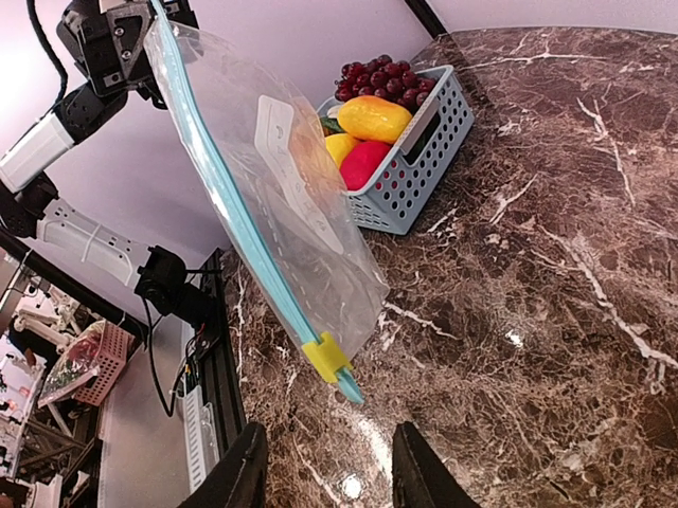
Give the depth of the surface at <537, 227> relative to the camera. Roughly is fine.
Its depth is about 28 cm.
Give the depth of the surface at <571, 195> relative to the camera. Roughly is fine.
Its depth is about 27 cm.
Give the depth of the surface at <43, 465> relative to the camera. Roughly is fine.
Its depth is about 219 cm.
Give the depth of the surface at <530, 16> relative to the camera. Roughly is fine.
Its depth is about 46 cm.
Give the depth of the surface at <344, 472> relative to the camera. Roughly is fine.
Its depth is about 27 cm.
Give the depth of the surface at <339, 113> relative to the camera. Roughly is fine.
Its depth is about 43 cm.
